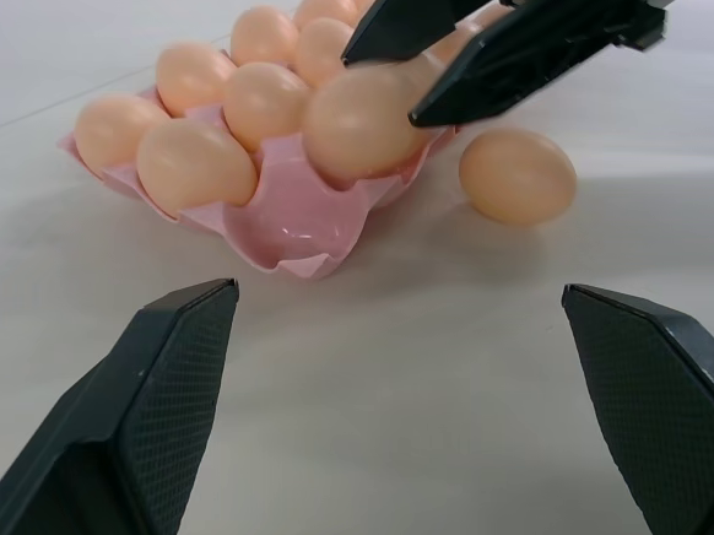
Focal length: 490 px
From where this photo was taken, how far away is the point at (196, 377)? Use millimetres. ~79 mm.
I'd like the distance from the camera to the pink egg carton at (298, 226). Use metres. ~0.181 m.
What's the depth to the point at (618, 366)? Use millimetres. ~81 mm.
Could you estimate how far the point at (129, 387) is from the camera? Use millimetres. ~62 mm.
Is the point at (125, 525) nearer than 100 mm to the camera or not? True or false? True.
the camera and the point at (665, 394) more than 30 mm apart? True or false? True.
